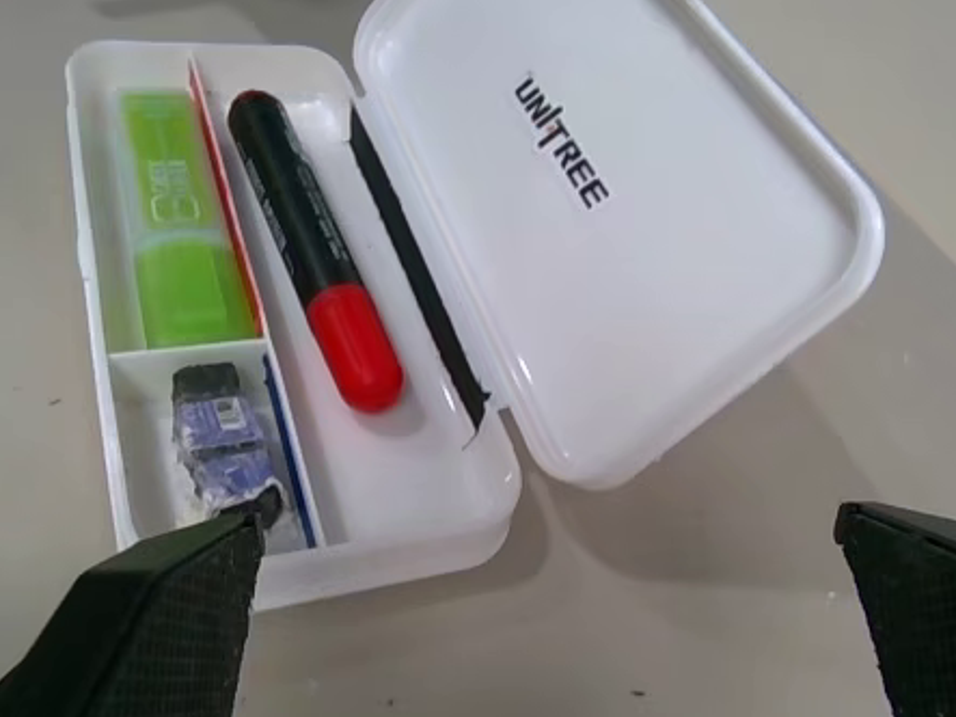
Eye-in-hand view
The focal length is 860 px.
The red marker at pixel (x=350, y=331) needs to end up where the green marker at pixel (x=190, y=296) is; how far left/right, up/down and forward/back should it go by the camera's axes? Use centimeters.
Answer: left: 3.8 centimetres, then up: 0.8 centimetres, then back: 0.4 centimetres
Is the red marker at pixel (x=350, y=331) less broad than 4 centimetres? Yes or no?
Answer: yes
